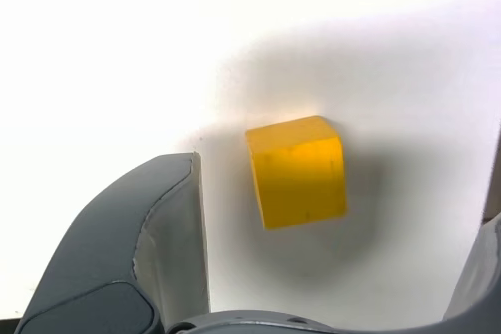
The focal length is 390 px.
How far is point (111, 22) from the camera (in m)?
0.19
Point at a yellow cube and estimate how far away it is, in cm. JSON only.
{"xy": [298, 172], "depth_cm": 17.8}
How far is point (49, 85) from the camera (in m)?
0.20
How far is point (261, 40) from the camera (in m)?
0.19
